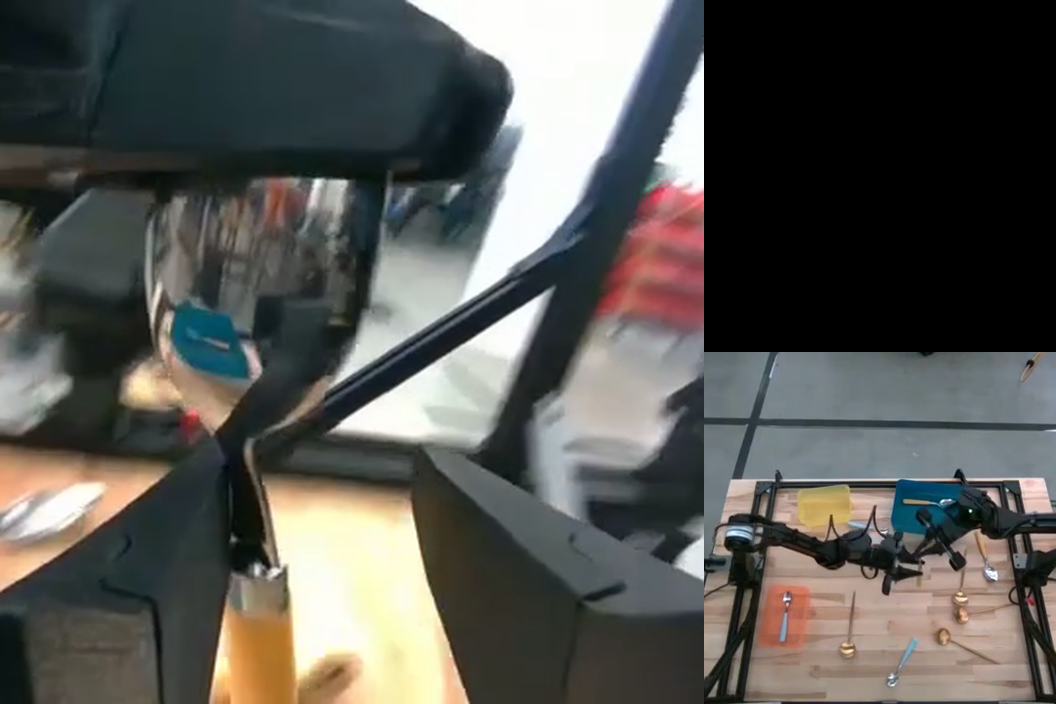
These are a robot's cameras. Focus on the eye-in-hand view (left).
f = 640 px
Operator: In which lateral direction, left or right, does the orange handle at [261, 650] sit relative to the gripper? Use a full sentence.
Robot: To grasp the orange handle at [261, 650], the jaws have to slide left.
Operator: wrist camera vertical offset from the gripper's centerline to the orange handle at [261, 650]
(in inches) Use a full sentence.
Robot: Looking through the wrist camera, the vertical separation between the gripper's forward line and the orange handle at [261, 650] is 0.9 in down.
